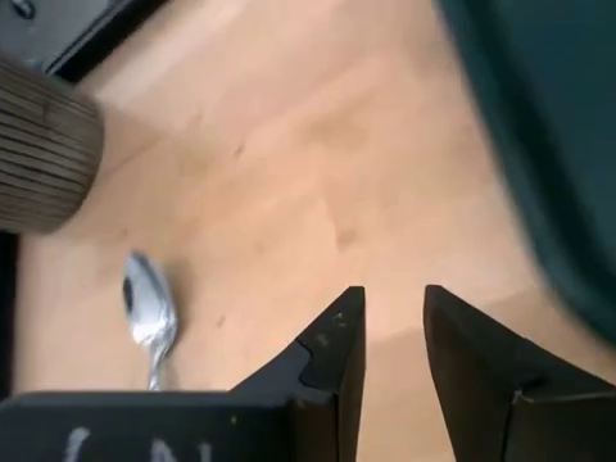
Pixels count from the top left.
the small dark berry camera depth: Not in view.
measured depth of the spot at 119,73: 0.32 m.
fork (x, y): No fork in this image.
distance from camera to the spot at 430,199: 0.17 m.
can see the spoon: True.
